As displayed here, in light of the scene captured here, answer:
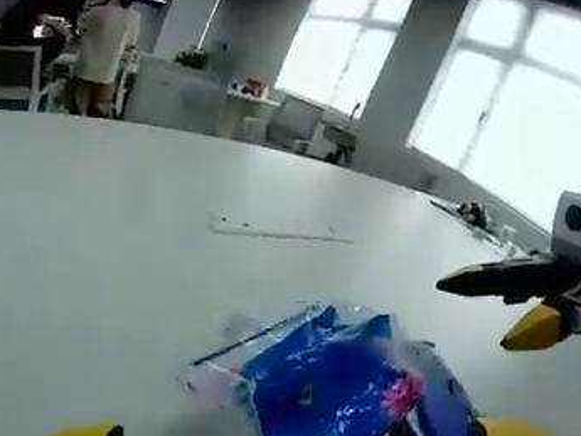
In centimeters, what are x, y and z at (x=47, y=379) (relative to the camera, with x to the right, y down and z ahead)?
(-17.5, 10.7, 18.9)

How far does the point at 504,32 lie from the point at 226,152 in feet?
9.074

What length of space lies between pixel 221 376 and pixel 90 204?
377mm

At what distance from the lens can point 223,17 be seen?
19.648 ft

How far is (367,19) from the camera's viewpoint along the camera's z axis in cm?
349.1

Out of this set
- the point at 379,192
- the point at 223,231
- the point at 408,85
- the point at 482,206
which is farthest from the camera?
the point at 408,85

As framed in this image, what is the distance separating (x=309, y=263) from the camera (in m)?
0.518

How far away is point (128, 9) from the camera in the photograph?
6.824ft

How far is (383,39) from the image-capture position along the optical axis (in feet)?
10.877

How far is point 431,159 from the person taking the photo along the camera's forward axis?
9.066ft

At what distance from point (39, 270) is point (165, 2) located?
6.347 metres

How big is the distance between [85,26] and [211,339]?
2685mm

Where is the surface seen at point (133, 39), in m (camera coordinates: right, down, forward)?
(-1.165, -1.391, 2.261)

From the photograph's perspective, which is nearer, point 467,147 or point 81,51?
point 81,51

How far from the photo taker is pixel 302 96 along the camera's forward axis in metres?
4.177

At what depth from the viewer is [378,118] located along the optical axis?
3.230 m

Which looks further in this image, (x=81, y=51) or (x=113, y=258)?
(x=81, y=51)

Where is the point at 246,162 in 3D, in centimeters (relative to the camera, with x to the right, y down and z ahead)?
(-11.3, -14.6, 91.2)

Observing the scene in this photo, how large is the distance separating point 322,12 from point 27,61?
3575mm

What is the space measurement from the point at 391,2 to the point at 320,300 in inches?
153.44

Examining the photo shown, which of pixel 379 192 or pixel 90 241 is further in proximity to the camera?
pixel 379 192

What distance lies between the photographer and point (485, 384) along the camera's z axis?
38.5 cm

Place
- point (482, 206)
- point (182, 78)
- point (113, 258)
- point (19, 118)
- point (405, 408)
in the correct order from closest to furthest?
point (405, 408) → point (113, 258) → point (19, 118) → point (182, 78) → point (482, 206)
